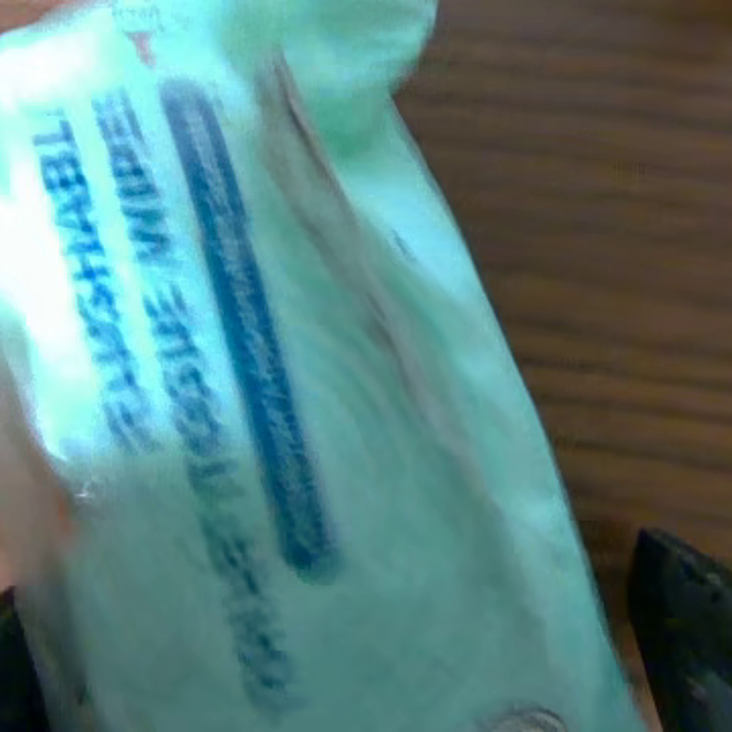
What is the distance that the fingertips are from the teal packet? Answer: 2.5 inches
